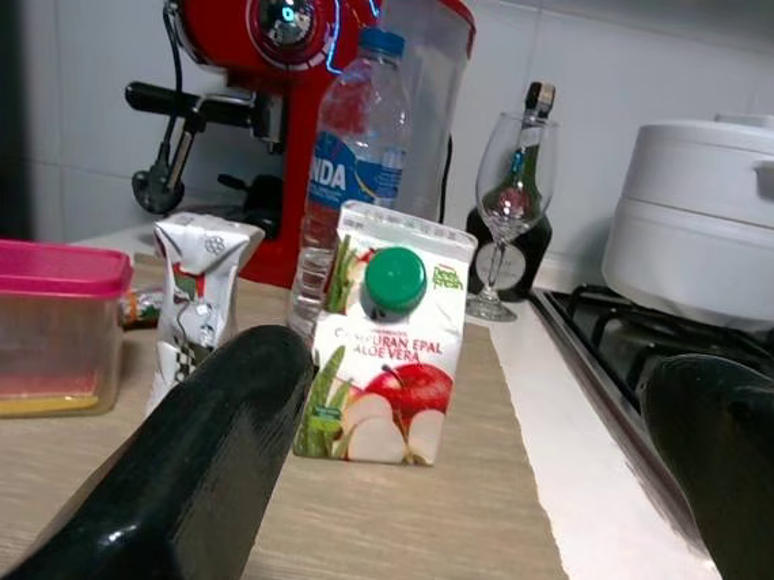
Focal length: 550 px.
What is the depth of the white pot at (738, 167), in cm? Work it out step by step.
Real span ≈ 8.0 cm
Endpoints: (728, 218), (747, 125)
Apparent span = √((747 − 728)² + (218 − 125)²) = 95 px
Depth = focal length × real span ÷ apparent span = 550 × 8.0 ÷ 95 = 46.3 cm
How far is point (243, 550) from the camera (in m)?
0.076
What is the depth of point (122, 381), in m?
0.290
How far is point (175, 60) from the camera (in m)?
0.550
